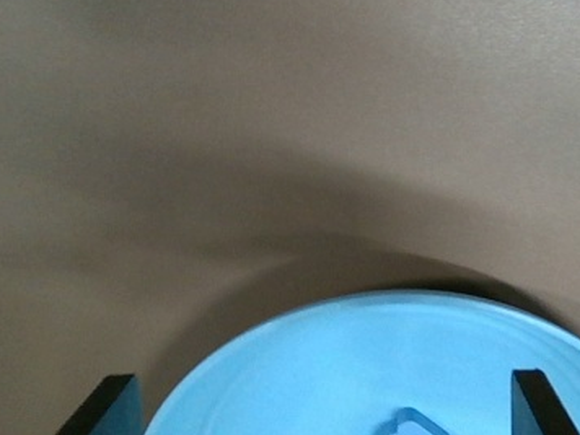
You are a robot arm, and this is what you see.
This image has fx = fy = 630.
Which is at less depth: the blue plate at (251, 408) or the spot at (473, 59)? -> That's the spot at (473, 59).
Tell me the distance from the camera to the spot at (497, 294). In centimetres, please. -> Looks like 21.9cm.
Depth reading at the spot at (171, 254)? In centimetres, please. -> Looks like 22.9cm.
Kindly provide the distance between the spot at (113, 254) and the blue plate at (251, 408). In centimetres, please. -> They're about 7.5cm apart.
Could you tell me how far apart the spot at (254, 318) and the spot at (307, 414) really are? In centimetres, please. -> Best guess: 4.1cm.
